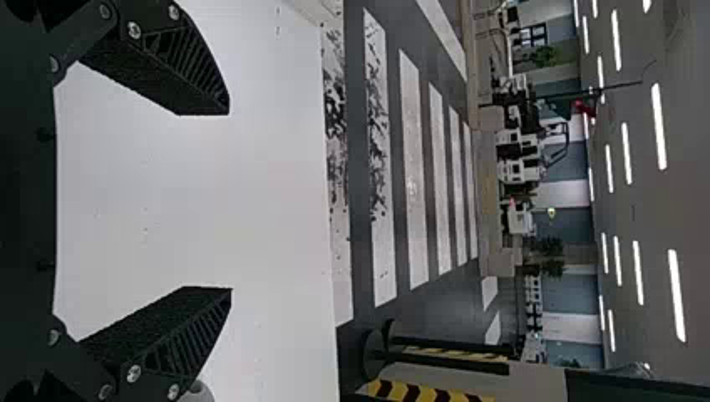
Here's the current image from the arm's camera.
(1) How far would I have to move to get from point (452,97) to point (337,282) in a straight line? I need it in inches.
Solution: 158.5
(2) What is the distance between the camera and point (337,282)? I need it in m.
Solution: 2.171
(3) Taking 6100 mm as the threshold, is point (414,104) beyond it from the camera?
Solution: no
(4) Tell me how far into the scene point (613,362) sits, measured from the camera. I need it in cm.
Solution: 1022.6
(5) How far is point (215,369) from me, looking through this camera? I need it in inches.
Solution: 18.7
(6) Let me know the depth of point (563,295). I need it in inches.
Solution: 503.0
